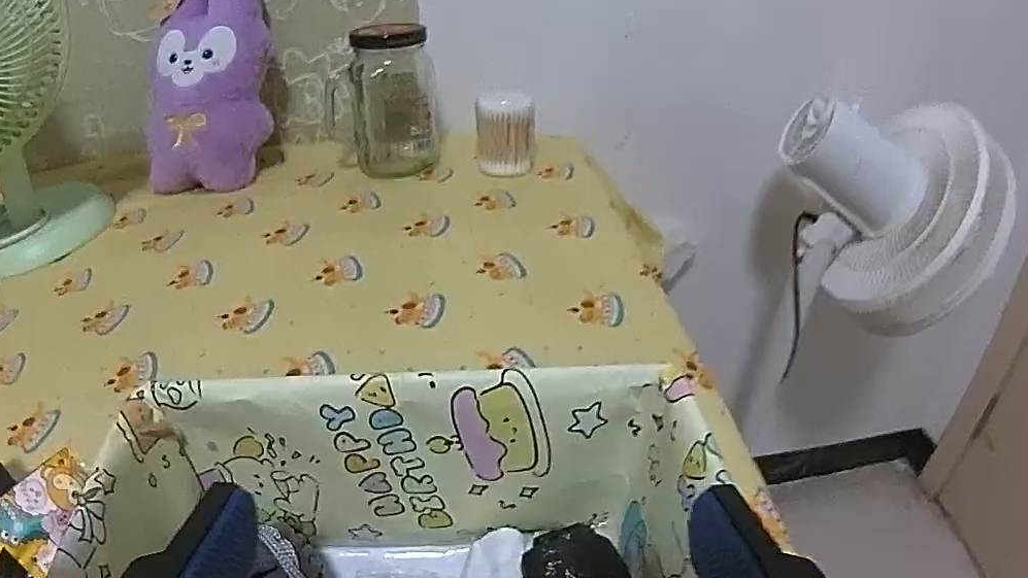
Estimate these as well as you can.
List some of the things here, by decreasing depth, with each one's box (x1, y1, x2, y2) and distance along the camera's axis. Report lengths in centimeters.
- cotton swab container: [475, 92, 536, 176]; 56.8 cm
- white fan: [742, 98, 1016, 437]; 54.1 cm
- glass jar: [327, 24, 440, 177]; 53.9 cm

